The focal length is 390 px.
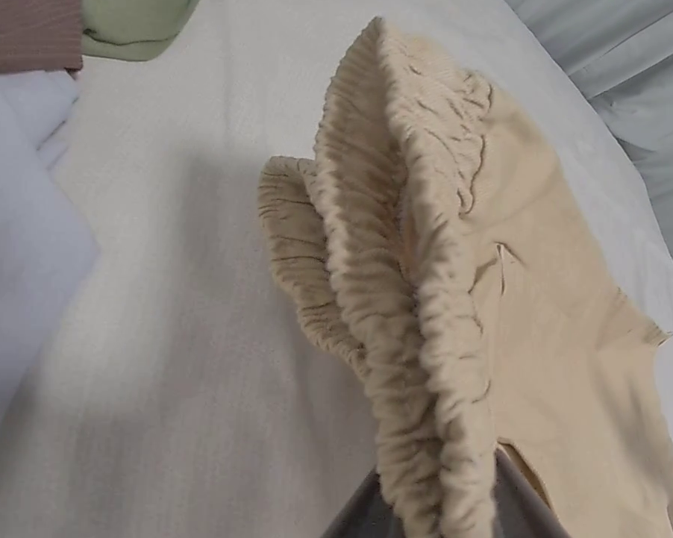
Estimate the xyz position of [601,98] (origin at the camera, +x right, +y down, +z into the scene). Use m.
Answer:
(0.884, -0.592, 1.041)

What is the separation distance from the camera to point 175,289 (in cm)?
13.7

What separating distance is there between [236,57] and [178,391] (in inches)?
6.43

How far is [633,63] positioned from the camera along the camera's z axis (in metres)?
0.87

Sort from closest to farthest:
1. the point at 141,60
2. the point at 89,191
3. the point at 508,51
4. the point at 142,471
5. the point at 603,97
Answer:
the point at 142,471, the point at 89,191, the point at 141,60, the point at 508,51, the point at 603,97

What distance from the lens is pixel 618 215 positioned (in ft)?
1.94

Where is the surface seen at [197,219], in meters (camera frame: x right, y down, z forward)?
(-0.054, -0.019, 0.150)

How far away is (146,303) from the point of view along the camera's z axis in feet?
0.42

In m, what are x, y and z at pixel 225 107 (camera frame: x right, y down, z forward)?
(-0.055, -0.075, 0.177)

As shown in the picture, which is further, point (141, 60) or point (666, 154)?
point (666, 154)

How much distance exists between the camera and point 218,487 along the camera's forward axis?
11.8 cm

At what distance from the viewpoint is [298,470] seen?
134 millimetres

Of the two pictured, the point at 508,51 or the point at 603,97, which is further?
the point at 603,97

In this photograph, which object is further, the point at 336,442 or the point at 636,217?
the point at 636,217

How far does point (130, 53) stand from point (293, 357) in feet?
0.48

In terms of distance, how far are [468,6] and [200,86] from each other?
568 mm

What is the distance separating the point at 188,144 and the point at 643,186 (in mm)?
1569

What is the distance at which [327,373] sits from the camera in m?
0.16

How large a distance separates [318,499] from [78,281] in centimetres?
10.9

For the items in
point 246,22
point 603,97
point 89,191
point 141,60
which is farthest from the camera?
point 603,97

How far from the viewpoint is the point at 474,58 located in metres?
0.41

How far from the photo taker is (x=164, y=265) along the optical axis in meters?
0.14

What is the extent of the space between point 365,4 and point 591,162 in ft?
1.86
